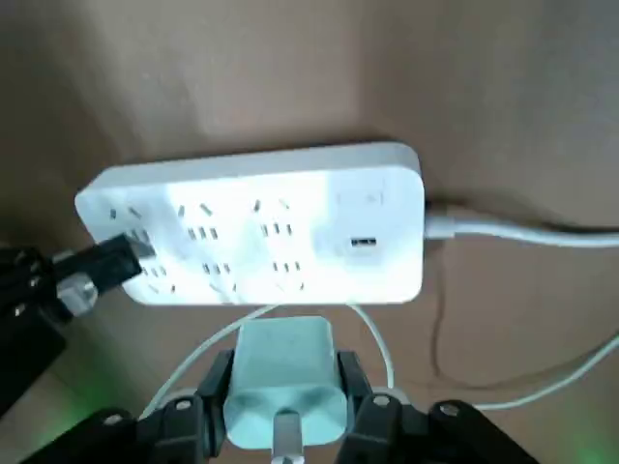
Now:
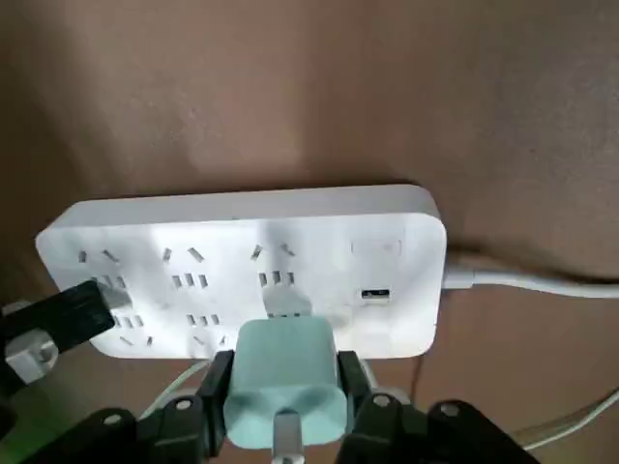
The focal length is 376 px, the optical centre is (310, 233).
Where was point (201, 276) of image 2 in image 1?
[212, 230]
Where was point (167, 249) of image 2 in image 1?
[182, 206]
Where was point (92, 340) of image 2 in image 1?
[125, 287]
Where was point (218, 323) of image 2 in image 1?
[229, 272]
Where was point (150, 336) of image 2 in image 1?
[173, 285]
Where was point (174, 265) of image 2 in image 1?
[188, 220]
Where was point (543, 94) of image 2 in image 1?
[515, 52]
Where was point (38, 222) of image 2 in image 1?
[76, 186]
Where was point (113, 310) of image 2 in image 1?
[141, 261]
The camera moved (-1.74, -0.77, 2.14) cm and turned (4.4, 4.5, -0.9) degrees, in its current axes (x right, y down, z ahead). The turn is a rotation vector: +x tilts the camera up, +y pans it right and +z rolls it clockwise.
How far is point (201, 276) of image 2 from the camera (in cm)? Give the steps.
In image 1: (212, 230)
Lens distortion: small
Corrected for the turn = (212, 230) rotated by (-4.4, -4.5, 0.9) degrees = (179, 257)
Disparity in x = 179 - 201 = -22 px
Pixels from centre = 179 - 310 = -131 px
Depth = (focal length · move right - pixels from centre · move ahead) / disparity = (376 · (-1.74) - (-131) · 2.14) / (-22) = (-654.24 - (-280.34)) / (-22) = -373.9 / (-22) = 17.0 cm
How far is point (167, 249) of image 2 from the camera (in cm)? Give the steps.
In image 1: (182, 206)
Lens distortion: small
Corrected for the turn = (182, 206) rotated by (-4.4, -4.5, 0.9) degrees = (149, 232)
Disparity in x = 149 - 167 = -18 px
Pixels from centre = 149 - 310 = -161 px
Depth = (focal length · move right - pixels from centre · move ahead) / disparity = (376 · (-1.74) - (-161) · 2.14) / (-18) = (-654.24 - (-344.54)) / (-18) = -309.7 / (-18) = 17.2 cm
